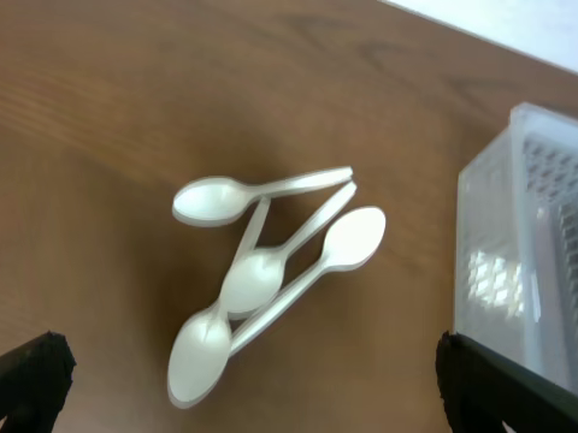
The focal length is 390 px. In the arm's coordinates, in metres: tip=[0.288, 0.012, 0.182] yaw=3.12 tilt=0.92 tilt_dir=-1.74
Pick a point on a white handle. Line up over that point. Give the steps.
White handle: at (314, 181)
Where the gripper would land: (191, 387)
Gap right in the image: about 0.099 m
Gap up in the image: about 0.173 m
Image right, in the arm's axes = (cos(yaw), sin(yaw)) = (cos(3.12), sin(3.12)) = (-1.000, 0.022)
Image up, in the arm's axes = (-sin(yaw), cos(yaw)) = (-0.022, -1.000)
Move = gap right * image right + gap up * image up = 0.099 * (-1.000, 0.022) + 0.173 * (-0.022, -1.000) = (-0.103, -0.171) m
New position = tip + move = (0.288, 0.012) + (-0.103, -0.171) = (0.185, -0.159) m
Length of the move = sqrt((-0.103)^2 + (-0.171)^2) = 0.200 m
Lined up before the move (within 0.02 m)? 0.200 >= 0.02, so no
